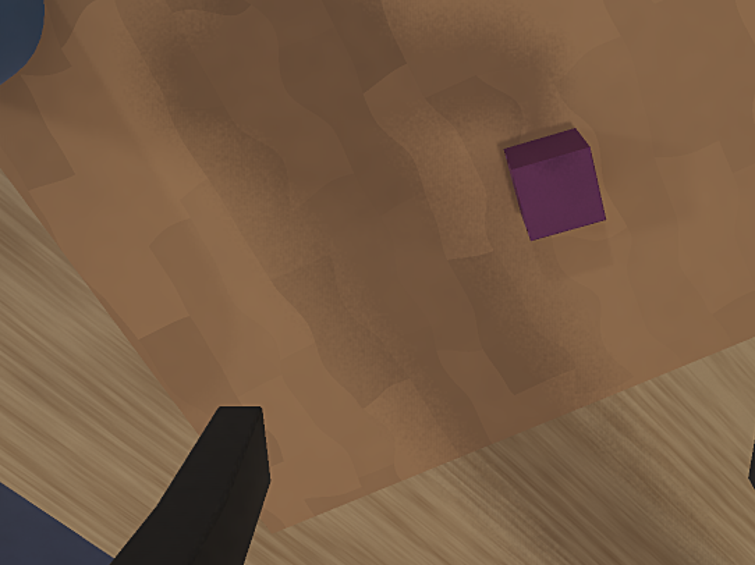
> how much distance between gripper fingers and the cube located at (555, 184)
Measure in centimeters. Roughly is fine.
15 cm
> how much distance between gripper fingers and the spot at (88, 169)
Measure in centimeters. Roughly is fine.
22 cm
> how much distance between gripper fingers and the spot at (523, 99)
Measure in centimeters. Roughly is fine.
17 cm
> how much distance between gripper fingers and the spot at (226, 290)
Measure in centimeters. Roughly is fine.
20 cm
